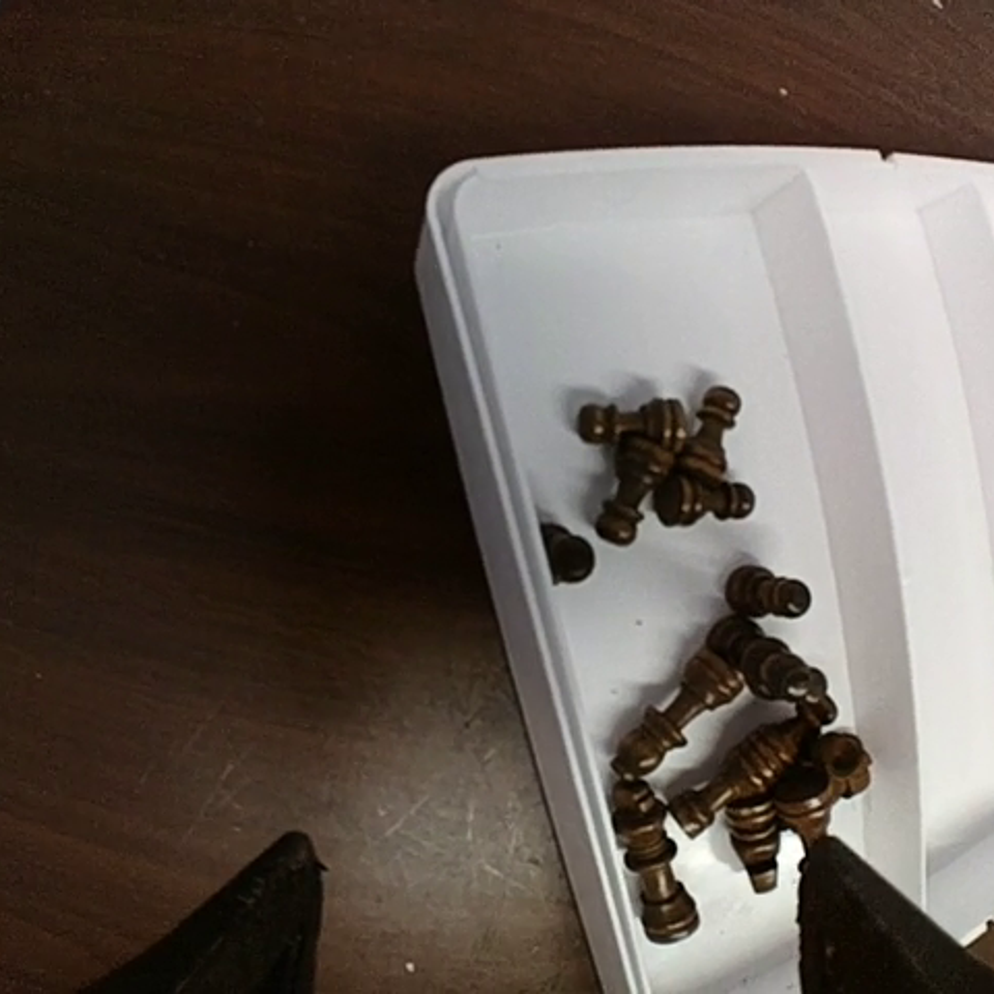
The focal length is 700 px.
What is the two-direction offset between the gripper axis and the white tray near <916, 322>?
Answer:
12.8 centimetres right and 5.9 centimetres up
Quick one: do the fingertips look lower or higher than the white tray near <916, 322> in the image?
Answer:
lower
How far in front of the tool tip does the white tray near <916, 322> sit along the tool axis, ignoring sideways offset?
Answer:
17.0 centimetres
